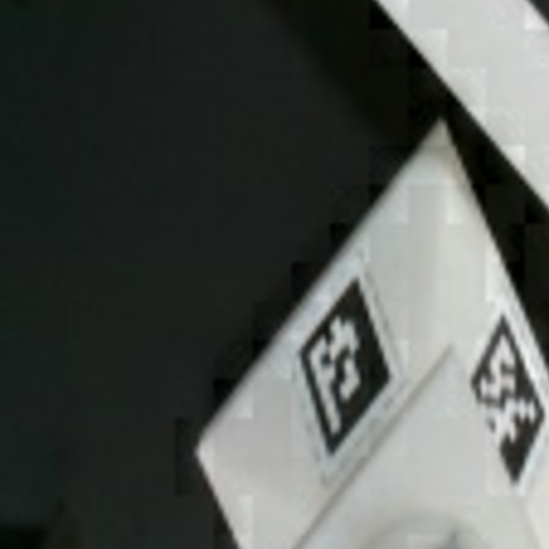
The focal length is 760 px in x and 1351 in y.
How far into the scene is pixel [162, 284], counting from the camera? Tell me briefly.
Pixel [162, 284] lies at roughly 22.1 centimetres from the camera.

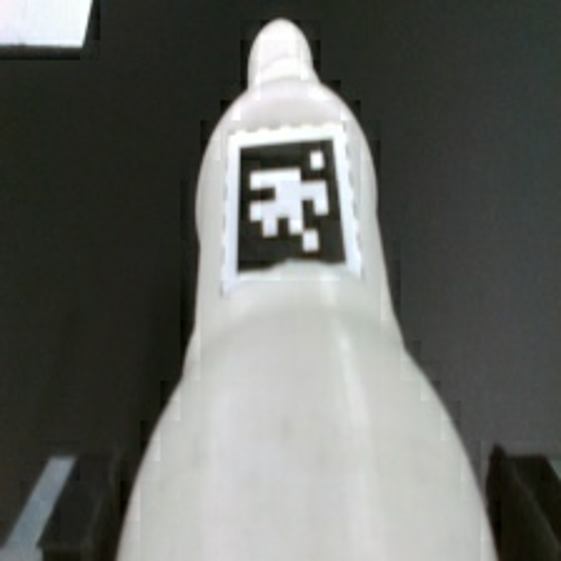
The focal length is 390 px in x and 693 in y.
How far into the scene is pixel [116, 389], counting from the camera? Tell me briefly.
Pixel [116, 389] lies at roughly 10.8 centimetres from the camera.

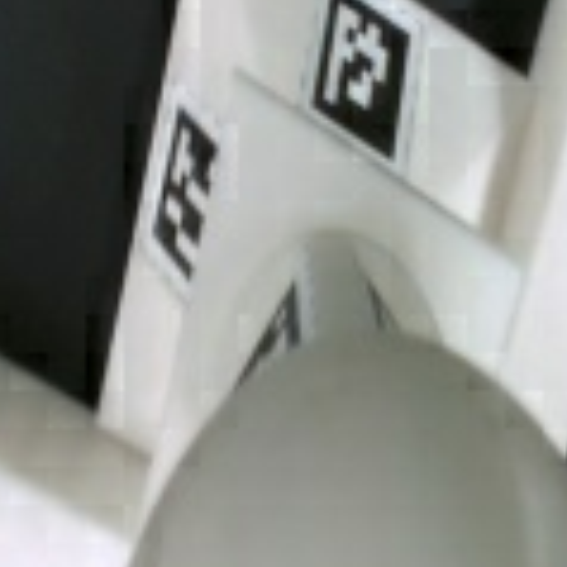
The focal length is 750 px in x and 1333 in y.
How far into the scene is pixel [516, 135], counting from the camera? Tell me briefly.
Pixel [516, 135] lies at roughly 18.5 centimetres from the camera.

